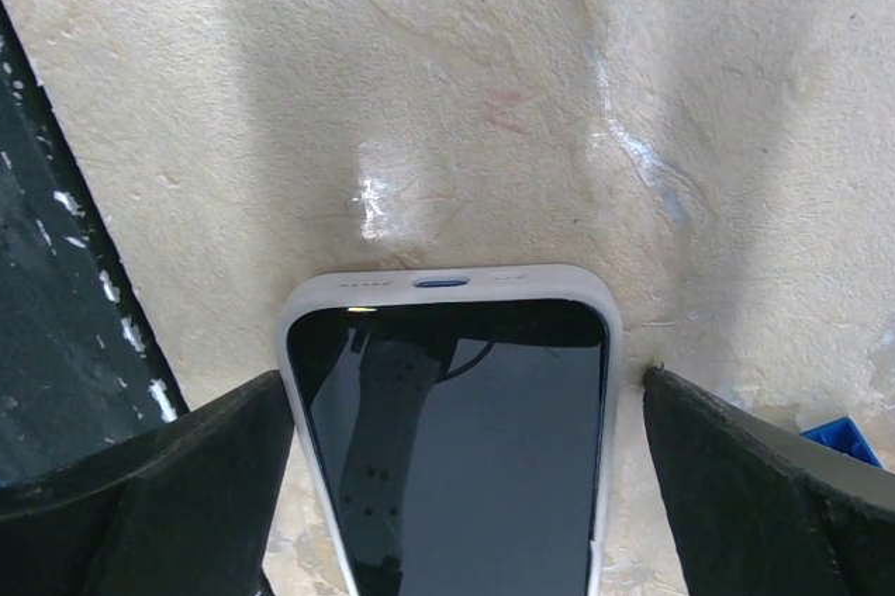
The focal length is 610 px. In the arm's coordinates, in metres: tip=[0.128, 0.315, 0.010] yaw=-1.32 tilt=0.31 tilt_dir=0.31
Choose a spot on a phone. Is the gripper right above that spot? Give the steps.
Phone: pixel (451, 366)
Spot straight below the gripper: (465, 415)
Error right in the picture ≈ -0.003 m
Error up in the picture ≈ 0.016 m
Picture right, in the arm's axes = (cos(yaw), sin(yaw)) = (cos(-1.32), sin(-1.32)) = (0.248, -0.969)
Picture up, in the arm's axes = (-sin(yaw), cos(yaw)) = (0.969, 0.248)
Move = error right · picture right + error up · picture up = -0.003 · (0.248, -0.969) + 0.016 · (0.969, 0.248) = (0.015, 0.007) m
New position = tip + move = (0.128, 0.315) + (0.015, 0.007) = (0.143, 0.322) m
Distance to move = √(0.015² + 0.007²) = 0.017 m
Lined up (within 0.02 m)? 0.017 < 0.02, so yes
